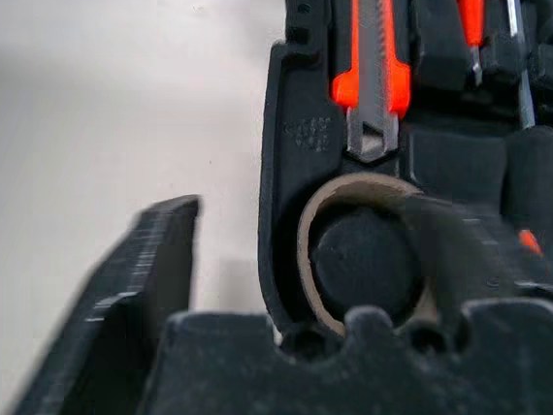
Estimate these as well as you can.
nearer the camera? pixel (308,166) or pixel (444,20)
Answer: Should be pixel (308,166).
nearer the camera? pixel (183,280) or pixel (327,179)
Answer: Should be pixel (183,280).
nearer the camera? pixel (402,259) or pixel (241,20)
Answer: Should be pixel (402,259).
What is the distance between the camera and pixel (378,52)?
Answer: 5.7 in from the camera.
